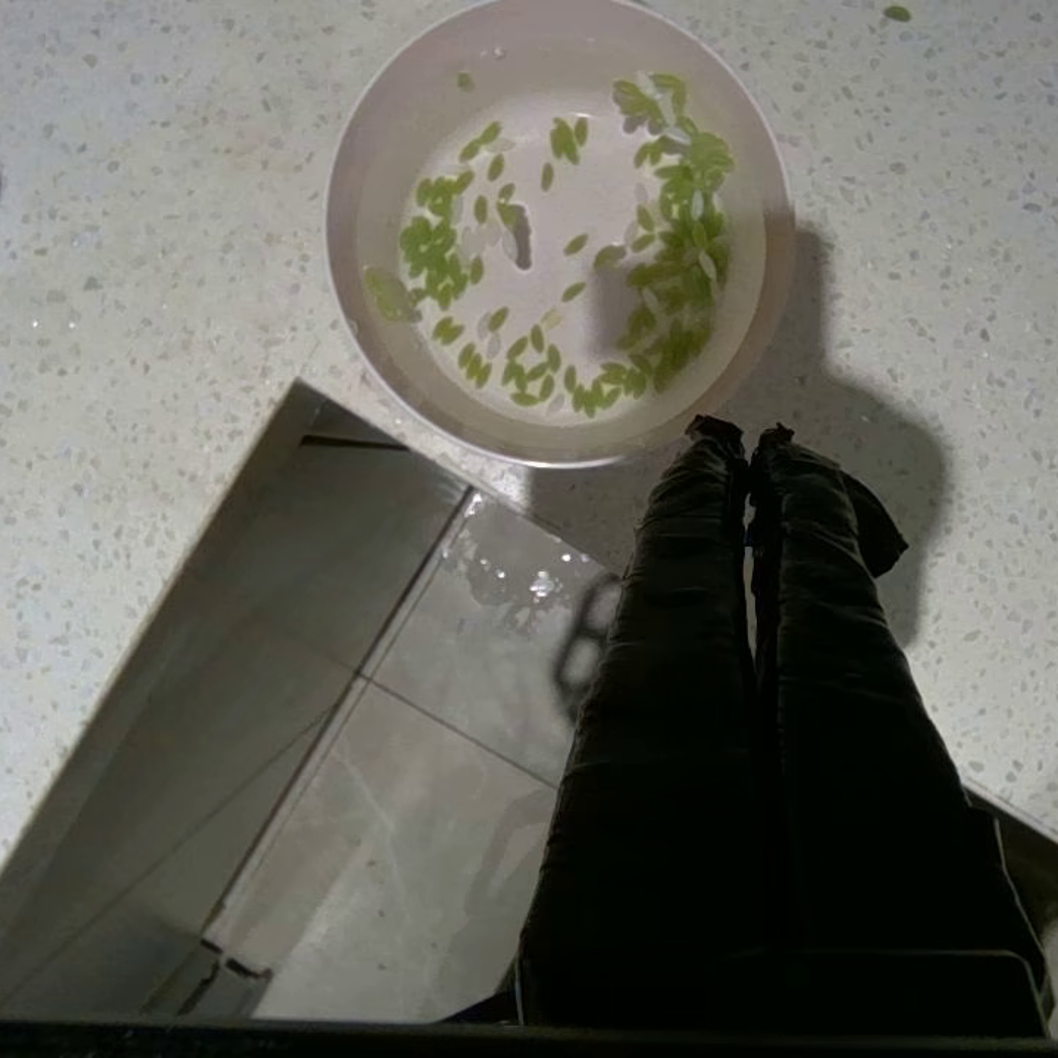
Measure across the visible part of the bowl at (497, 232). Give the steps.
Physical size ≈ 12.0 cm
Edges: (328, 232), (794, 232)
Size in pixels = 794 − 328 = 466 px
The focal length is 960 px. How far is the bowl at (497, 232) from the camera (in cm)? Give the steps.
Depth = focal length × physical size ÷ size in pixels = 960 × 12.0 ÷ 466 = 24.7 cm
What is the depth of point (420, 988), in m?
1.294
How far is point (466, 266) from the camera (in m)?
0.274
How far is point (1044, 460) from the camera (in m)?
0.300
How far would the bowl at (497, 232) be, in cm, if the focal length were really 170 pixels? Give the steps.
Depth = focal length × physical size ÷ size in pixels = 170 × 12.0 ÷ 466 = 4.4 cm
